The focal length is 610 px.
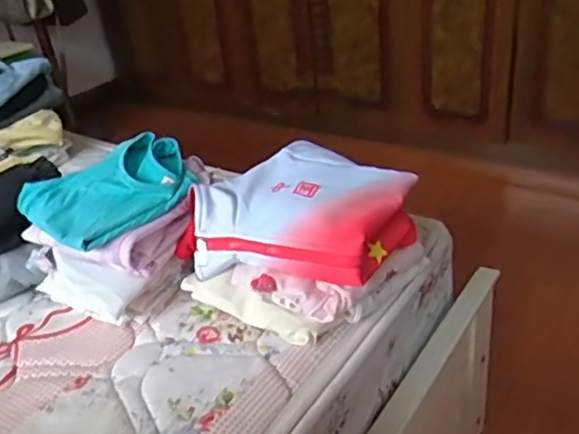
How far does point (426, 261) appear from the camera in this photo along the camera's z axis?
0.888 meters

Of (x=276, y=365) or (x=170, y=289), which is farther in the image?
(x=170, y=289)

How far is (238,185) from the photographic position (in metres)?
0.815

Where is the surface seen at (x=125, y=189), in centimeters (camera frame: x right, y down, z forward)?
(-21.0, -3.5, 78.6)

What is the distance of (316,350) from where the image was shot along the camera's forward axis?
0.721m

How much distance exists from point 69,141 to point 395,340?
858 millimetres

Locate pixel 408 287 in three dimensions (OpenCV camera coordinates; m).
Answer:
(0.166, 0.099, 0.850)

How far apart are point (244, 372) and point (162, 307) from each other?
0.168 metres

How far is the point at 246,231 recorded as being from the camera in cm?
74.7

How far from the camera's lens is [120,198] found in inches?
30.64

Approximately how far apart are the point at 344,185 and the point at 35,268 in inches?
16.45

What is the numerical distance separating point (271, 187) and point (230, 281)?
134 mm

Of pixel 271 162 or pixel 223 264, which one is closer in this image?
pixel 223 264

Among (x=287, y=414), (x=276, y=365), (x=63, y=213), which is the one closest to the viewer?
(x=287, y=414)

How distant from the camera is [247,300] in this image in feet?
2.504

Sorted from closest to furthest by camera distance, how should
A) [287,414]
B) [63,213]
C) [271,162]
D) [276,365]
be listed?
1. [287,414]
2. [276,365]
3. [63,213]
4. [271,162]

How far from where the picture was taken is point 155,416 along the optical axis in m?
0.645

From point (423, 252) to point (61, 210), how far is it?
49.7 centimetres

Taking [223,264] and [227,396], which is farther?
[223,264]

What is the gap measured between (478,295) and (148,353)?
57.5 cm

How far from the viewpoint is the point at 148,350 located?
73.6 centimetres

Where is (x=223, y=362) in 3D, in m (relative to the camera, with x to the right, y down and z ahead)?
(-0.077, 0.170, 0.714)

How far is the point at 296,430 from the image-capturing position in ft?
2.032
